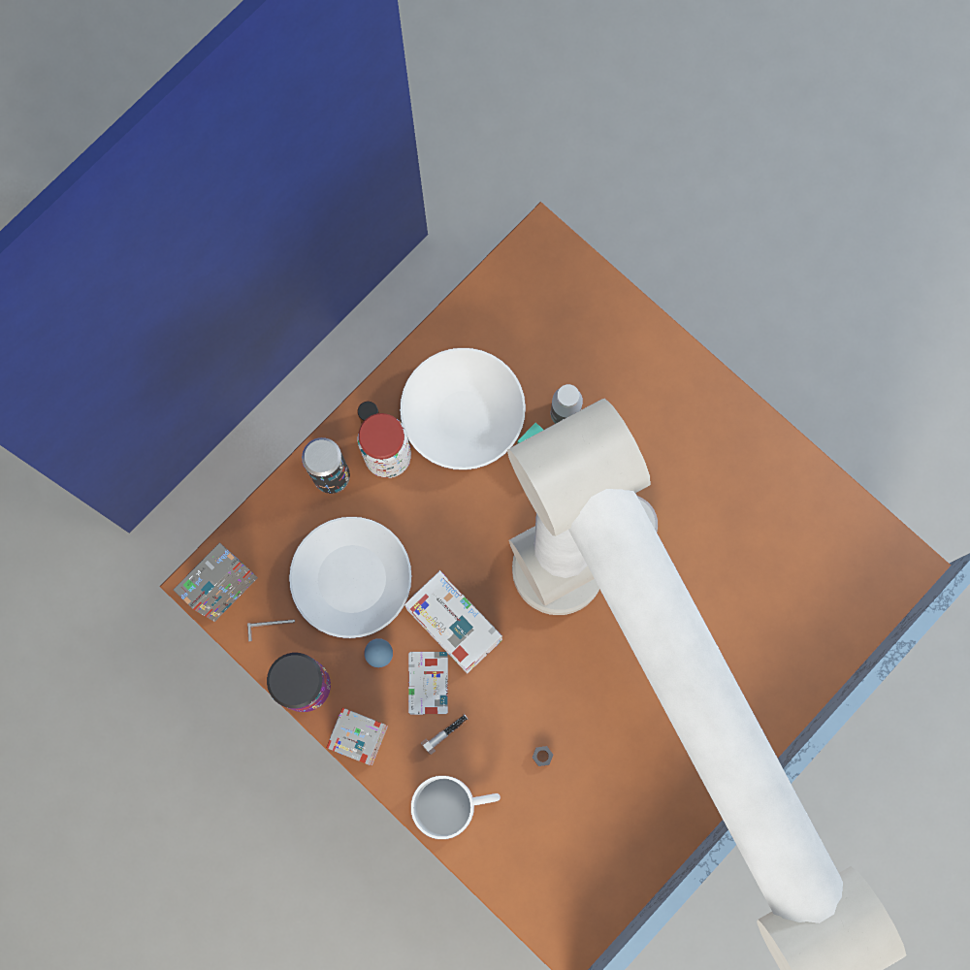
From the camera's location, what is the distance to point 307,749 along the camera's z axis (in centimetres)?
280.7

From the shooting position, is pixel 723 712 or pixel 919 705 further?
pixel 919 705

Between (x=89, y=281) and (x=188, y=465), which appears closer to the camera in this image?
(x=89, y=281)

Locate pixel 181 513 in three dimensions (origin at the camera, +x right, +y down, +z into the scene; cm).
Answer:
(-56.9, 5.4, 289.3)

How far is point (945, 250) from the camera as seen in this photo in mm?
2978

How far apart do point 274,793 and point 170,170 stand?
128.2 centimetres

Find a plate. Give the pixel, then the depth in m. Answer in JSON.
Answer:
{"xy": [350, 577], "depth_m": 2.168}

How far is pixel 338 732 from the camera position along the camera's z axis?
2056mm

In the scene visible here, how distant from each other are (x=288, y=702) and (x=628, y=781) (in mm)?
478

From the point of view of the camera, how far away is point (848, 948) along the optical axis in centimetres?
145.9

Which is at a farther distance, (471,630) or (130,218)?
(471,630)

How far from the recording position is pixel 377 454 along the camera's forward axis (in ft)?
6.798

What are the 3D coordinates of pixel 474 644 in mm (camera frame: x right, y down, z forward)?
(-14, 215, 2079)

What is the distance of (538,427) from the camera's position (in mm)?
2159

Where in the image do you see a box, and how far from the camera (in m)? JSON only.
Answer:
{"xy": [357, 736], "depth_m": 2.055}

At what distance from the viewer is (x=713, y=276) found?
297.2cm

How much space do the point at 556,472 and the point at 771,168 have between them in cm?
173.4

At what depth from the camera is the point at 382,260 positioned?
9.471 ft

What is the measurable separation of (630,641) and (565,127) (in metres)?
1.752
